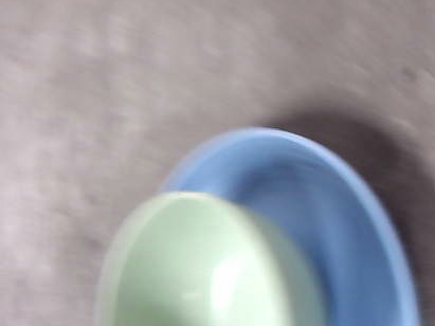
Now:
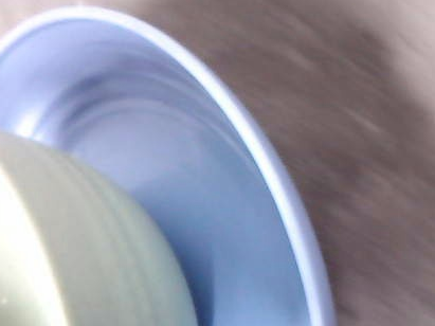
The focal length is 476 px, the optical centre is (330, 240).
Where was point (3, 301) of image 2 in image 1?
[145, 266]
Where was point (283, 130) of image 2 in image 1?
[344, 147]
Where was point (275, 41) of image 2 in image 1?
[340, 88]
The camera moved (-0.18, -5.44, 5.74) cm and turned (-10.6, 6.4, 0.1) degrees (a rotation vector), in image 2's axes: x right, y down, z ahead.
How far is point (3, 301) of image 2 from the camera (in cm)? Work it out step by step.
Same point in image 1: (145, 266)
Lens distortion: small
Corrected for the turn = (145, 266) rotated by (10.6, -6.4, -0.1) degrees = (79, 177)
Disparity in y = 177 − 301 = -124 px
Pixels from centre = 177 − 240 = -63 px
Depth = (focal length × move down − pixels from centre × move ahead) / disparity = (476 × (-5.44) − (-63) × 5.74) / (-124) = (-2589.44 − (-361.62)) / (-124) = -2227.82 / (-124) = 18.0 cm
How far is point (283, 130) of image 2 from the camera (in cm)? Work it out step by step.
Same point in image 1: (344, 147)
Lens distortion: small
Corrected for the turn = (344, 147) rotated by (10.6, -6.4, -0.1) degrees = (290, 50)
Disparity in y = 50 − 130 = -80 px
Pixels from centre = 50 − 240 = -190 px
Depth = (focal length × move down − pixels from centre × move ahead) / disparity = (476 × (-5.44) − (-190) × 5.74) / (-80) = (-2589.44 − (-1090.6)) / (-80) = -1498.84 / (-80) = 18.7 cm
